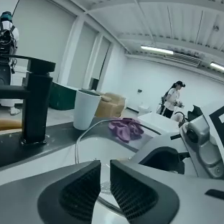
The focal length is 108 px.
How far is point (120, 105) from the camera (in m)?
3.167
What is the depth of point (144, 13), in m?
2.170
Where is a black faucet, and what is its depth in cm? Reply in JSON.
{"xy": [36, 104], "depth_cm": 18.6}
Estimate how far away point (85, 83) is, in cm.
381.2
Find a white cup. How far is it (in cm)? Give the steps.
Location: (86, 109)
Edges: (74, 108), (95, 111)
Size in the image = √((95 - 74)² + (111 - 108)²) = 21 px
Physical size ≈ 6.6 cm
Depth = focal length · physical size / size in the image = 108 · 6.6 / 21 = 33.9 cm
